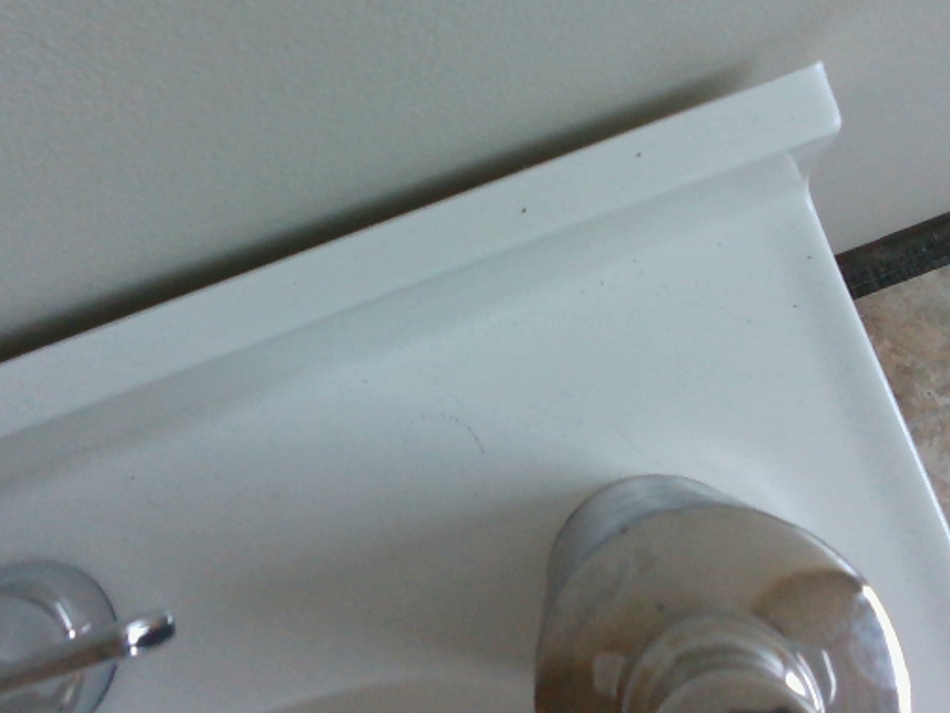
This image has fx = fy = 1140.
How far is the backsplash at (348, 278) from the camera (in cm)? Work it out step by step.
True size ≈ 1.7 cm
Opposite edges: (335, 240), (358, 303)
Size in pixels = √((358 - 335)² + (303 - 240)²) = 67 px
Distance from the camera = focal length × true size / size in pixels = 1140 × 1.7 / 67 = 28.9 cm
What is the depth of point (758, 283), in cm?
32.8
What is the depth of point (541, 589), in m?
0.32
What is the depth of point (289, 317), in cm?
28.3
